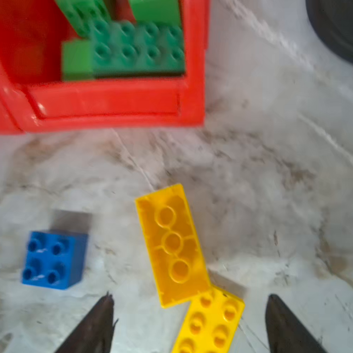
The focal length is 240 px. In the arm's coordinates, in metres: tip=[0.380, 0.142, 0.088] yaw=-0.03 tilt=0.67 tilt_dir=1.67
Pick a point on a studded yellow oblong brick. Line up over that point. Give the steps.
Studded yellow oblong brick: at (204, 337)
Where the gripper would land: (195, 279)
Error right in the image ≈ 0.004 m
Error up in the image ≈ -0.034 m
Image right, in the arm's axes = (cos(yaw), sin(yaw)) = (cos(-0.03), sin(-0.03)) = (1.000, -0.030)
Image up, in the arm's axes = (-sin(yaw), cos(yaw)) = (0.030, 1.000)
Move = error right × image right + error up × image up = 0.004 × (1.000, -0.030) + (-0.034) × (0.030, 1.000) = (0.003, -0.034) m
Target = tip + move = (0.380, 0.142) + (0.003, -0.034) = (0.383, 0.108) m
Distance to move = √(0.003² + (-0.034)²) = 0.034 m
Lined up before the move (within 0.02 m)? 0.034 ≥ 0.02, so no
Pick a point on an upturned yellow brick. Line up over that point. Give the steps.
Upturned yellow brick: at (170, 245)
Where the gripper would land: (195, 279)
Error right in the image ≈ -0.016 m
Error up in the image ≈ 0.019 m
Image right, in the arm's axes = (cos(yaw), sin(yaw)) = (cos(-0.03), sin(-0.03)) = (1.000, -0.030)
Image up, in the arm's axes = (-sin(yaw), cos(yaw)) = (0.030, 1.000)
Move = error right × image right + error up × image up = -0.016 × (1.000, -0.030) + 0.019 × (0.030, 1.000) = (-0.015, 0.019) m
Target = tip + move = (0.380, 0.142) + (-0.015, 0.019) = (0.365, 0.161) m
Distance to move = √((-0.015)² + 0.019²) = 0.024 m
Lined up before the move (within 0.02 m)? 0.024 ≥ 0.02, so no
